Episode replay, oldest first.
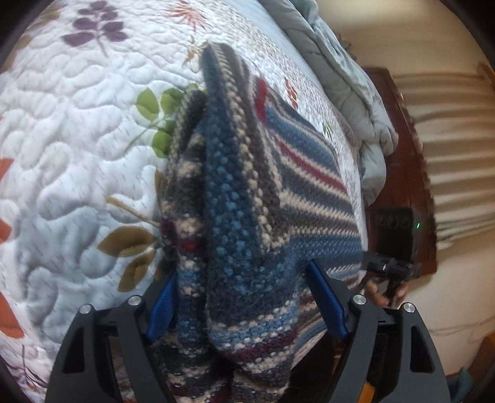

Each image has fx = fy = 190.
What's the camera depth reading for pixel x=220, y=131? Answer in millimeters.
80
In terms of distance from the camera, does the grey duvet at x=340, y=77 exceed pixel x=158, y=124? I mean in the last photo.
Yes.
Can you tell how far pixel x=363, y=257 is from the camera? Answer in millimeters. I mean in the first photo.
175
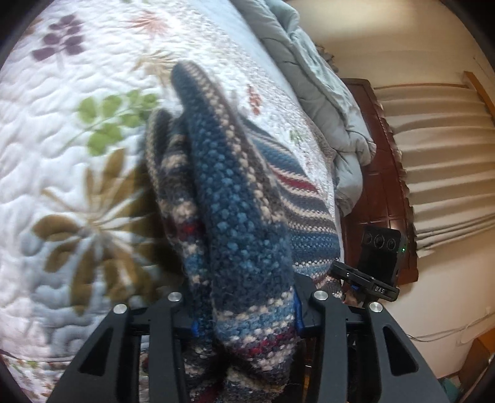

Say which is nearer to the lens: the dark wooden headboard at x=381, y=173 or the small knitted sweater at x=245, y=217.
small knitted sweater
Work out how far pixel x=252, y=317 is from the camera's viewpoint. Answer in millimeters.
76
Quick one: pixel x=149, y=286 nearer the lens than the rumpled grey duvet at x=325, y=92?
Yes.
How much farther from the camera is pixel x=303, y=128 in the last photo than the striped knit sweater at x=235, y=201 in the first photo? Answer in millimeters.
559
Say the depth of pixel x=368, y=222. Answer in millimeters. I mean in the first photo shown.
1060
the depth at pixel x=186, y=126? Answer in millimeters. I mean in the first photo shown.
118
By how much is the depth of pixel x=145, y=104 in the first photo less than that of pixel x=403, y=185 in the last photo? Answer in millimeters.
905
